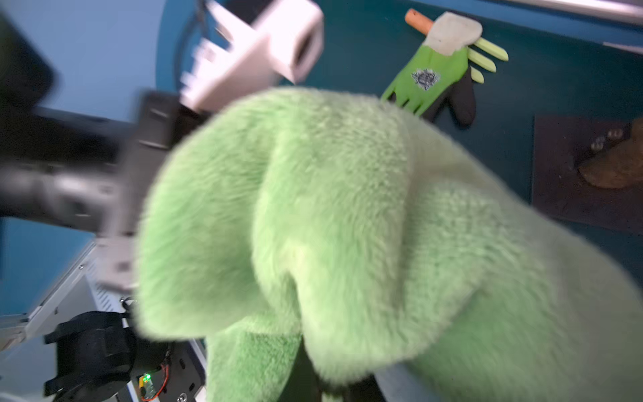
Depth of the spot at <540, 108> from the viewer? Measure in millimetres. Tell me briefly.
The camera is separated from the spot at <540, 108> by 340 mm.
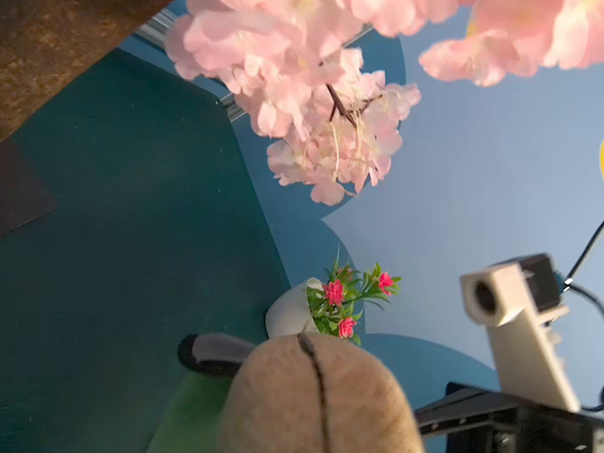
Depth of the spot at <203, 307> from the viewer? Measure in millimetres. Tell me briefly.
The camera is separated from the spot at <203, 307> by 476 mm.
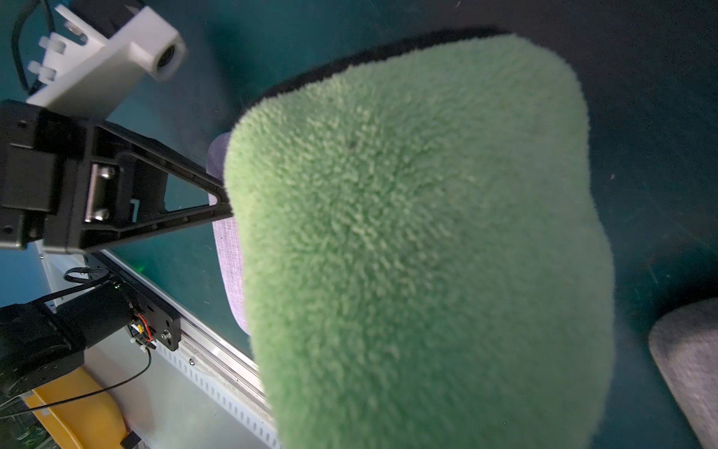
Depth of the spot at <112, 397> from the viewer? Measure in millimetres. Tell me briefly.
The camera is separated from the spot at <112, 397> by 580 mm.
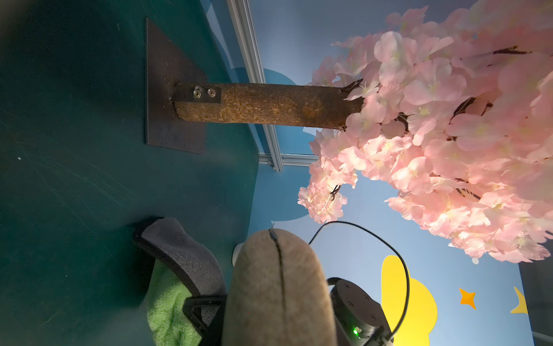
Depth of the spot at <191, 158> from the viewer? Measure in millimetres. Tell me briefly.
The camera is separated from the spot at <191, 158> by 339 mm.
